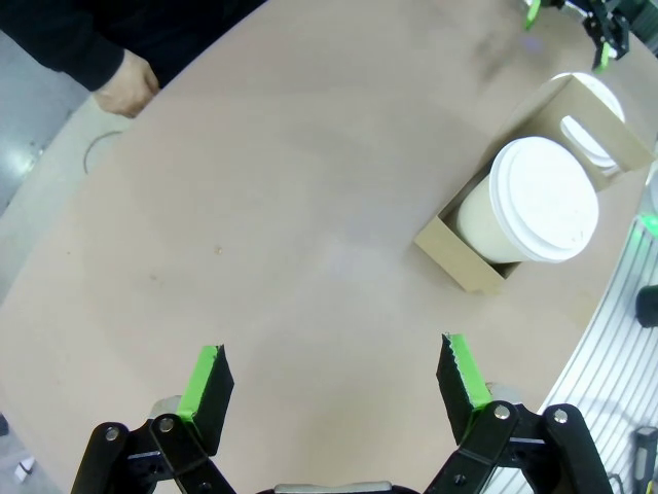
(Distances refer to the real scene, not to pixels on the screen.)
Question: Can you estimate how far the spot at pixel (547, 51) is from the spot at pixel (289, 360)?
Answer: About 57.4 centimeters.

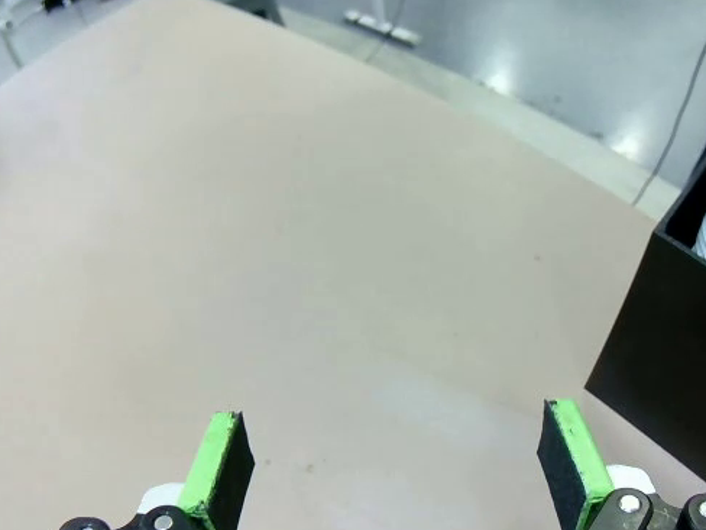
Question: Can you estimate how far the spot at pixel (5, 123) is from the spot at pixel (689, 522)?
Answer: About 87.1 centimeters.

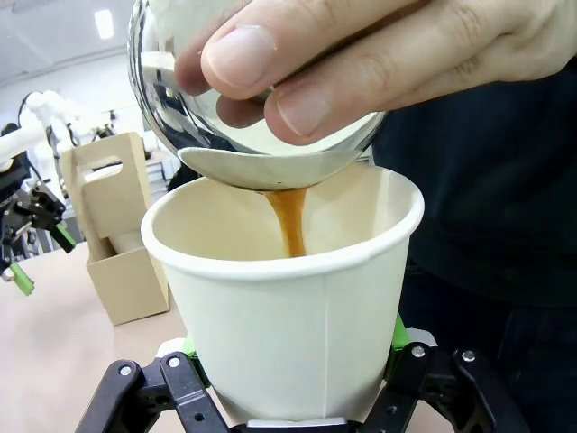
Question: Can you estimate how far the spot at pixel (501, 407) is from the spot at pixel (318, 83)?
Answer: About 9.7 centimeters.

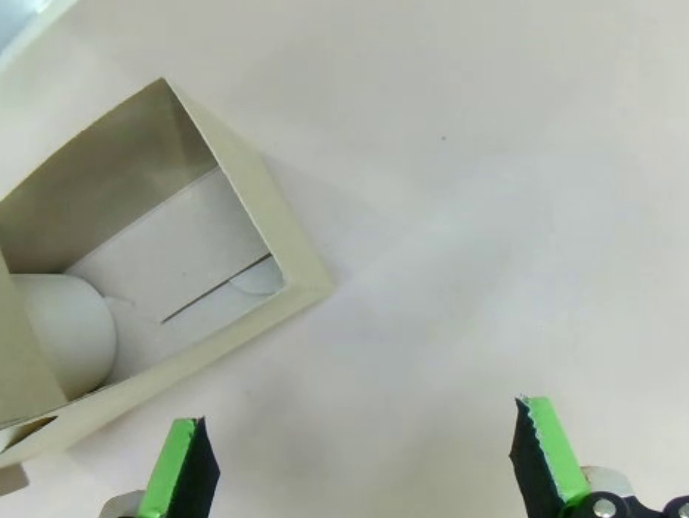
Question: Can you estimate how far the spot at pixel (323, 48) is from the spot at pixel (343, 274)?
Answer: About 11.5 centimeters.

